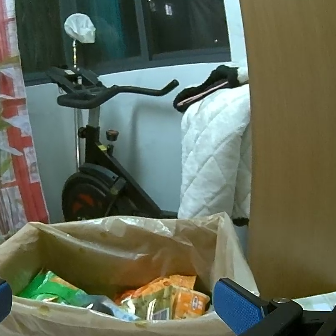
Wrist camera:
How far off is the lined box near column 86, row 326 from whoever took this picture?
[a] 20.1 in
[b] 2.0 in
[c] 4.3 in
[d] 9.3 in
[d]
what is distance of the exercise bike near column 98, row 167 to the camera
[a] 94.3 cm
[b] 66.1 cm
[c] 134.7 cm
[c]
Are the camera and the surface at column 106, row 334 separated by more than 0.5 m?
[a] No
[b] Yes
[a]
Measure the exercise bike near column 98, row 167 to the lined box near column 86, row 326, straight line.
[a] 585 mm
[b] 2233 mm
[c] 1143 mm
[c]
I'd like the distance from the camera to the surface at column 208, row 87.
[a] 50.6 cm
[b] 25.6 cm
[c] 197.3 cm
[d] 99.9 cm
[d]
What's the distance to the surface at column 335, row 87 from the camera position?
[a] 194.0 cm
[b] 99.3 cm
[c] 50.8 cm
[c]
